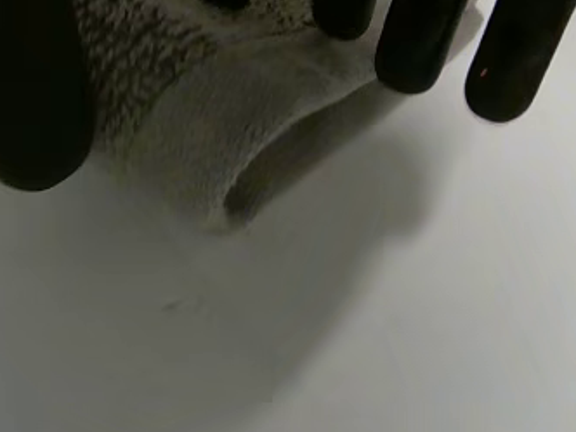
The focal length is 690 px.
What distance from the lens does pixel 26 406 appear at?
0.194m

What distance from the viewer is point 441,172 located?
287 millimetres

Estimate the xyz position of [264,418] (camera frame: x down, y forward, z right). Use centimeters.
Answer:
(6.2, 21.9, -0.7)

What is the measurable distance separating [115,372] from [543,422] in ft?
0.515

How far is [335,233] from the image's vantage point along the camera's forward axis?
0.253 metres

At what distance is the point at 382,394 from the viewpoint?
239 mm

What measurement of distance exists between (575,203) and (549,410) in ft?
0.316

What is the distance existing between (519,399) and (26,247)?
0.181 meters

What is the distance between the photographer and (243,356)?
22.3 centimetres

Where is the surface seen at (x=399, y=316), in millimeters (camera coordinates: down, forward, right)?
(36, 253, 40)

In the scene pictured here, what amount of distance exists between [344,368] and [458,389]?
0.045 m

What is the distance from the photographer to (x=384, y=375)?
0.241m

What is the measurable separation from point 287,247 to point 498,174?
4.44 inches

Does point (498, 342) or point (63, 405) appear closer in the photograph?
point (63, 405)

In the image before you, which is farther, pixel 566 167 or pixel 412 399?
pixel 566 167

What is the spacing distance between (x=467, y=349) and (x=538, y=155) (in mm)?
107

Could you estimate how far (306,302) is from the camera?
238mm

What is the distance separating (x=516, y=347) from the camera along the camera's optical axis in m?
0.267

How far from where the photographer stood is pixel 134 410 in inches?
8.04

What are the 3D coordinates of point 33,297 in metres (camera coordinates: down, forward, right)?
(0.024, 0.202, -0.075)
